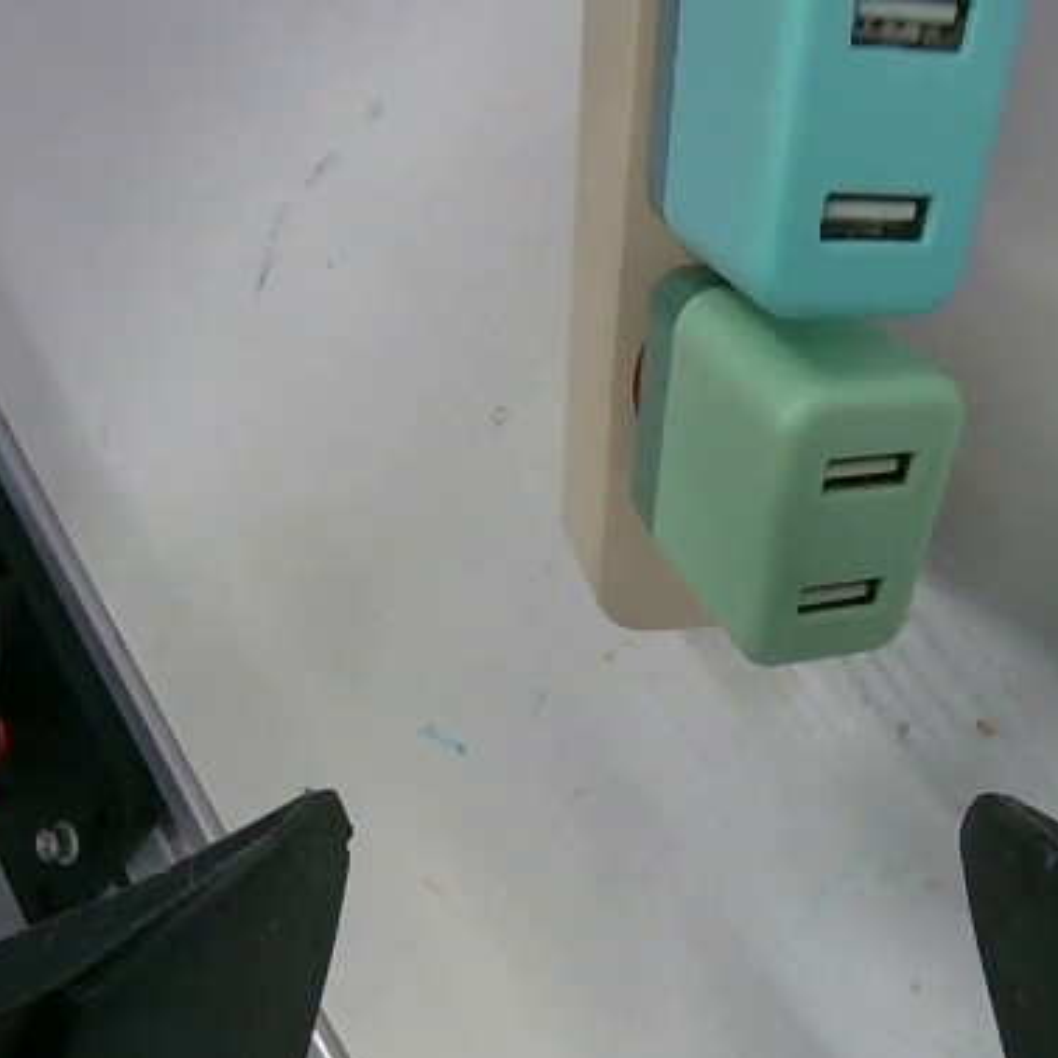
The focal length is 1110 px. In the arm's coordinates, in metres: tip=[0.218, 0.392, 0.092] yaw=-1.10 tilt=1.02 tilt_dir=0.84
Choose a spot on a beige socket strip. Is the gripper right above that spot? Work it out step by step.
Beige socket strip: at (625, 250)
Going straight down, the gripper lands at: (863, 794)
Offset right in the picture ≈ 0.004 m
Offset up in the picture ≈ 0.073 m
Picture right, in the arm's axes = (cos(yaw), sin(yaw)) = (cos(-1.10), sin(-1.10)) = (0.454, -0.891)
Picture up, in the arm's axes = (-sin(yaw), cos(yaw)) = (0.891, 0.454)
Move = offset right * picture right + offset up * picture up = 0.004 * (0.454, -0.891) + 0.073 * (0.891, 0.454) = (0.067, 0.030) m
Goal = tip + move = (0.218, 0.392) + (0.067, 0.030) = (0.285, 0.422) m
Distance to move = sqrt(0.067^2 + 0.030^2) = 0.073 m
Lined up (within 0.02 m)? 0.073 >= 0.02, so no
